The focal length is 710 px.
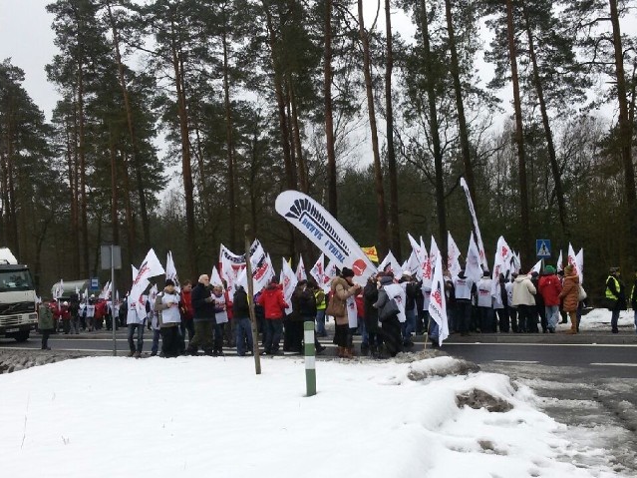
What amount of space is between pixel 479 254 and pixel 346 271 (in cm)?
582

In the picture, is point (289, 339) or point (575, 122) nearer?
point (289, 339)

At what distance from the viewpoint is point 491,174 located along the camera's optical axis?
52353 mm

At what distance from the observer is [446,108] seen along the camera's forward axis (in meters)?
31.1

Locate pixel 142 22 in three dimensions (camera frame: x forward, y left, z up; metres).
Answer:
(33.77, 8.20, 10.09)

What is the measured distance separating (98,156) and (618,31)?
94.0 ft

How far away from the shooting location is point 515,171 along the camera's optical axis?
48.5 metres

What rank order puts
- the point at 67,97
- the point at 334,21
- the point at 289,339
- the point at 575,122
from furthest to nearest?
the point at 67,97, the point at 575,122, the point at 334,21, the point at 289,339

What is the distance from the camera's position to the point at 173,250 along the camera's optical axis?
2204 inches

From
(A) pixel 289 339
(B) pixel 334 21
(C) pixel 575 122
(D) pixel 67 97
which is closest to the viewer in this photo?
(A) pixel 289 339

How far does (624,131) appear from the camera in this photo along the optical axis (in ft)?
78.7

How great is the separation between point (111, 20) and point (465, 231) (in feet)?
74.1

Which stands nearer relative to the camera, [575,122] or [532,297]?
[532,297]

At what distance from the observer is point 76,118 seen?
4360 cm

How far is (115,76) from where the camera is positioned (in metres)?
37.9

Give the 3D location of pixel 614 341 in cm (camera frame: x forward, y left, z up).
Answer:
(1496, -636, -221)

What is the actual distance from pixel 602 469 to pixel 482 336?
1239cm

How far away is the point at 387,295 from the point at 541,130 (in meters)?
22.7

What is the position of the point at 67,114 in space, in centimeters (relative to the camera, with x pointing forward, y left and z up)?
(4443, 1528, 760)

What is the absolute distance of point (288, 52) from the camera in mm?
26755

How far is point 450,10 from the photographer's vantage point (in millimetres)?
28747

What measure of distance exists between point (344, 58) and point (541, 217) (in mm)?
12854
